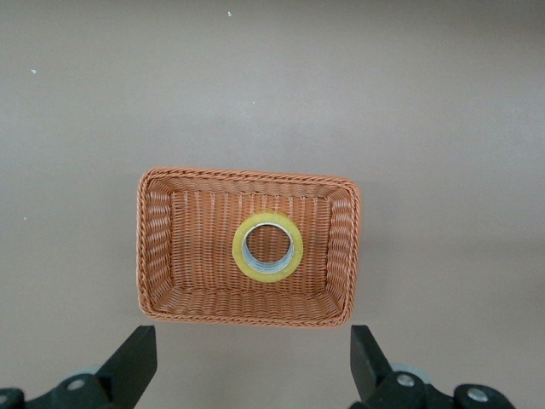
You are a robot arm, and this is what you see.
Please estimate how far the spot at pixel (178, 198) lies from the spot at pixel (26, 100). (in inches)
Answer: Approximately 11.4 in
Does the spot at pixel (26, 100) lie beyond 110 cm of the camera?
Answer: No
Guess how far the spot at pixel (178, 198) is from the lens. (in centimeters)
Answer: Approximately 55.5 cm
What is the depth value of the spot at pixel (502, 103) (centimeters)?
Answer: Approximately 55.8 cm
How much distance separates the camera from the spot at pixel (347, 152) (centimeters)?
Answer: Approximately 55.8 cm
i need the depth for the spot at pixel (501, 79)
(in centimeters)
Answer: Approximately 55.3 cm
